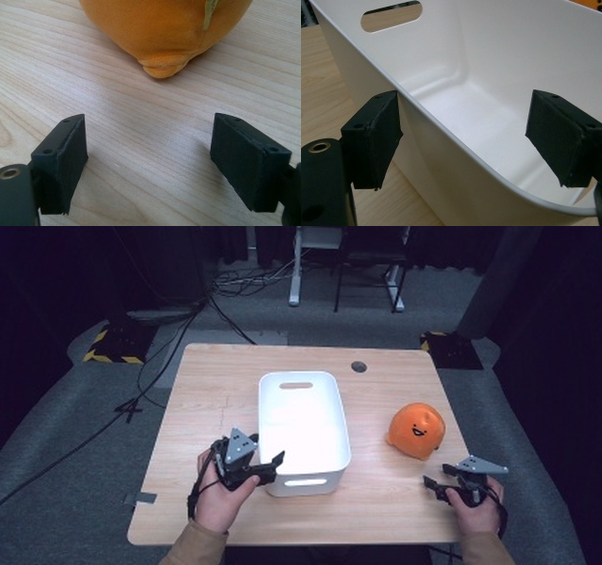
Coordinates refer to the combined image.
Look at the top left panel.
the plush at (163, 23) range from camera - 0.10 m.
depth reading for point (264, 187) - 0.07 m.
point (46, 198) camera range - 0.06 m.
